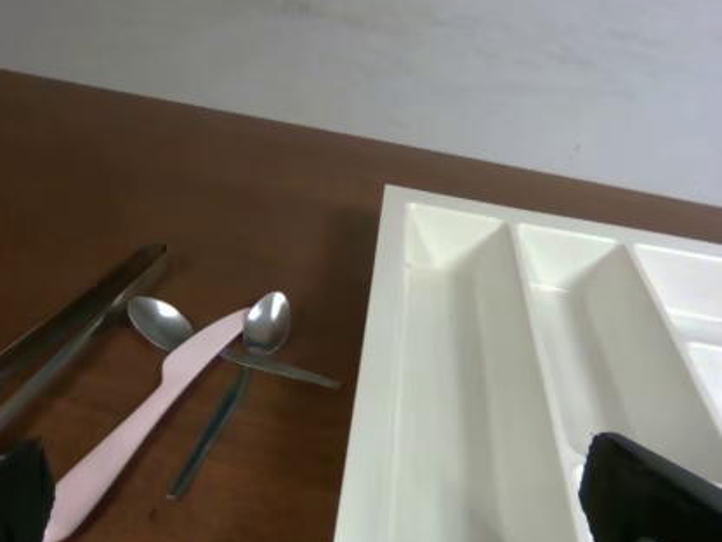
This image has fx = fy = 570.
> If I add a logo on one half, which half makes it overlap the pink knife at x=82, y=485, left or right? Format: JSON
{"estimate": "left"}
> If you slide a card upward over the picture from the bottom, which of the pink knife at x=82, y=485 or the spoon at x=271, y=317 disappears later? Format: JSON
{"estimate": "the spoon"}
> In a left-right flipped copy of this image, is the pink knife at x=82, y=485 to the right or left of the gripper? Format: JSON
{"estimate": "right"}
